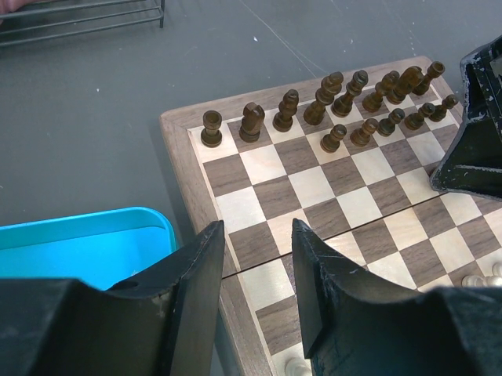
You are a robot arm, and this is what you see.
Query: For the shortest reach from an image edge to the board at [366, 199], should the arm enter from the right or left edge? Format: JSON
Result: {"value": "right"}
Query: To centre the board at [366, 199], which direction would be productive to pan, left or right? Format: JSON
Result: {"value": "right"}
